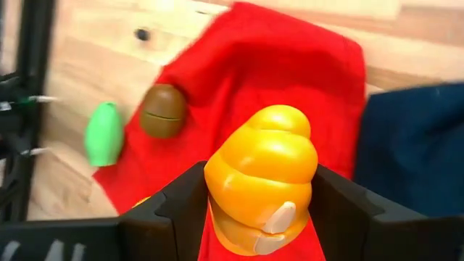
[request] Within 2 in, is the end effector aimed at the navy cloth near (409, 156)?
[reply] no
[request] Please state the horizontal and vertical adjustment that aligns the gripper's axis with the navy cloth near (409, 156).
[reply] 4.8 in to the right; 1.0 in down
